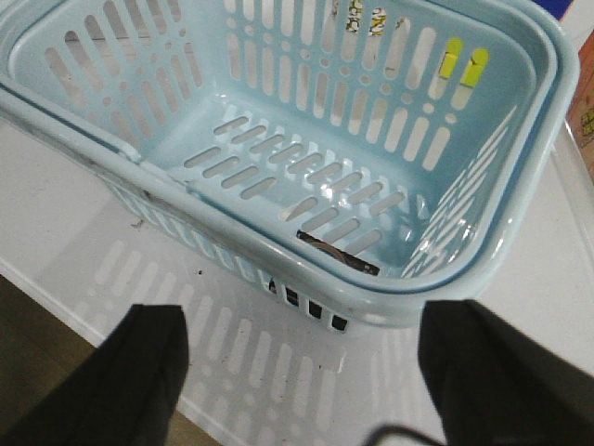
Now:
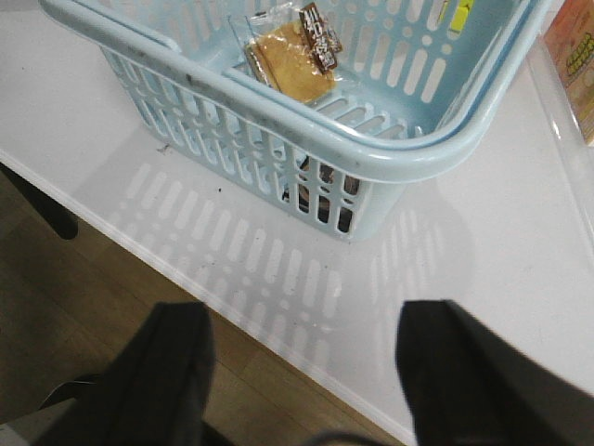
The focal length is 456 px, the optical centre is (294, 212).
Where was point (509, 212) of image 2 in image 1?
[525, 295]
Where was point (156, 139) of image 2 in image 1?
[130, 214]
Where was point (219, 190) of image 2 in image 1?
[199, 272]
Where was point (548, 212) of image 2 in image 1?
[568, 295]
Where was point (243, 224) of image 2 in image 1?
[226, 313]
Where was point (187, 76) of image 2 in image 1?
[145, 192]
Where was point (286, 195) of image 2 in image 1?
[272, 286]
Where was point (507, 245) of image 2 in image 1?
hidden
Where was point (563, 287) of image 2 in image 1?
hidden
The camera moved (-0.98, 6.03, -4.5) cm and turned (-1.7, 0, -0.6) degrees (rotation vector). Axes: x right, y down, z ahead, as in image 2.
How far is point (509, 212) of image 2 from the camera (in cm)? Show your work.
Match in image 1: (525, 295)
Lens distortion: small
Corrected for the turn = (525, 295) rotated by (1.7, 0, 0.6) degrees = (523, 283)
Disparity in y = 283 - 212 = 71 px
Pixels from centre = 283 - 212 = 71 px
Depth = (focal length × move down - pixels from centre × move ahead) / disparity = (456 × 6.03 - 71 × (-4.5)) / 71 = (2749.68 - (-319.5)) / 71 = 3069.18 / 71 = 43.2 cm
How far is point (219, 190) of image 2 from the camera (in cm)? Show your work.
Match in image 1: (199, 272)
Lens distortion: small
Corrected for the turn = (199, 272) rotated by (1.7, 0, 0.6) degrees = (199, 257)
Disparity in y = 257 - 190 = 67 px
Pixels from centre = 257 - 212 = 45 px
Depth = (focal length × move down - pixels from centre × move ahead) / disparity = (456 × 6.03 - 45 × (-4.5)) / 67 = (2749.68 - (-202.5)) / 67 = 2952.18 / 67 = 44.1 cm
